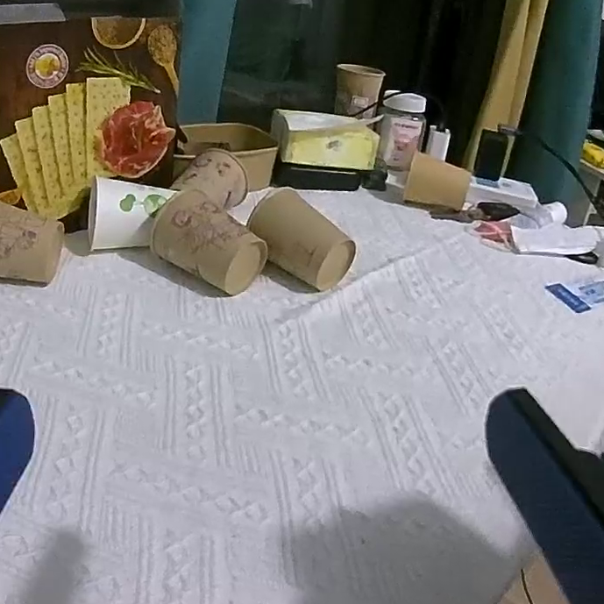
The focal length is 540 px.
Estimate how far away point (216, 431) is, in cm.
31.9
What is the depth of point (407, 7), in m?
1.236
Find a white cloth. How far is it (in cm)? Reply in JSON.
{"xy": [256, 527], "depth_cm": 25.8}
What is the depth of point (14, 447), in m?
0.099
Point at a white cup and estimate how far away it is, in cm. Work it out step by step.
Position in the image: (120, 206)
Opposite edges: (123, 247), (134, 183)
Apparent size = √((134 − 123)² + (247 − 183)²) = 65 px
Actual size ≈ 6.0 cm
Depth = focal length × actual size ÷ apparent size = 540 × 6.0 ÷ 65 = 49.8 cm
